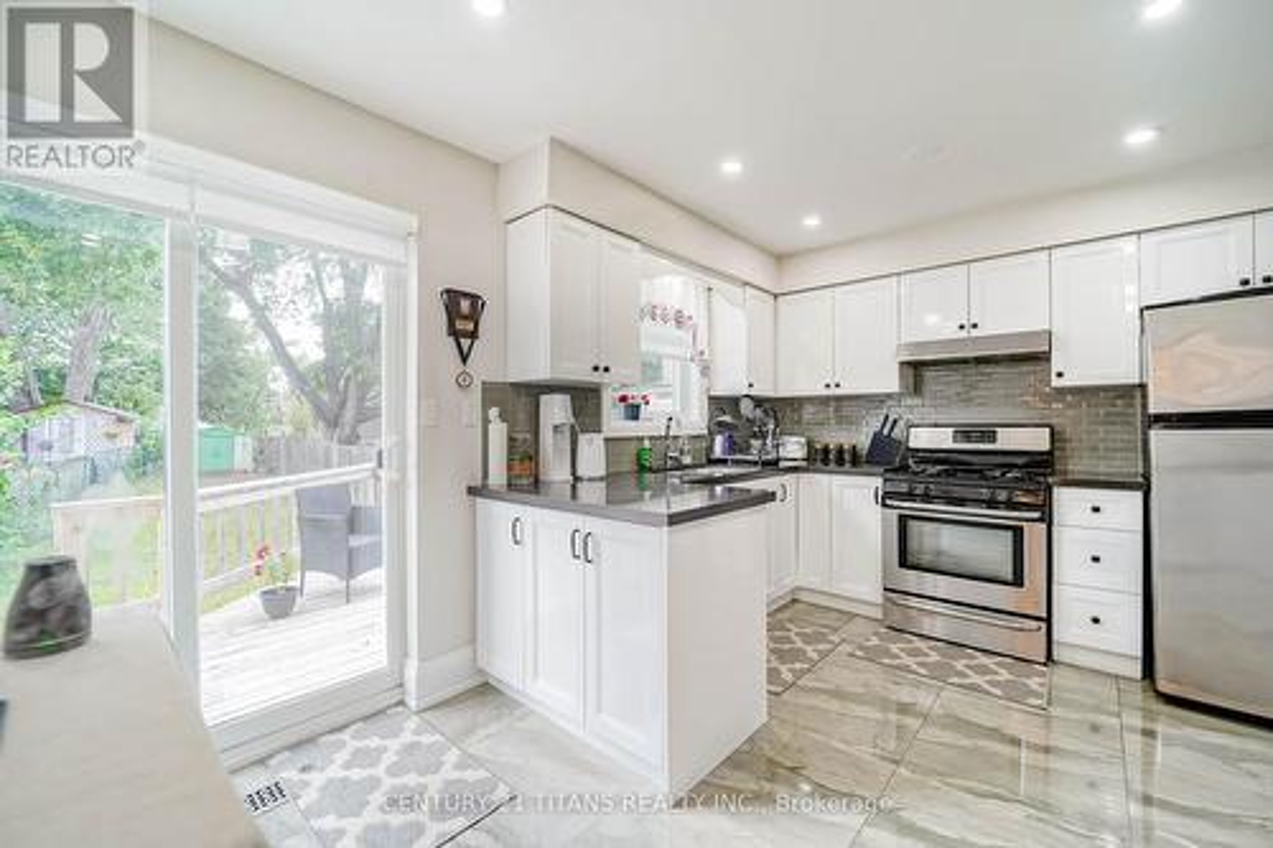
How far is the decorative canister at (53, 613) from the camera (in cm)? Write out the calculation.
Edges: (48, 555), (48, 656)
Real size ≈ 20.9 cm
Size in the image = 656 - 555 = 101 px
Focal length ≈ 530 px
Distance from the camera = focal length · real size / size in the image = 530 · 20.9 / 101 = 109.7 cm
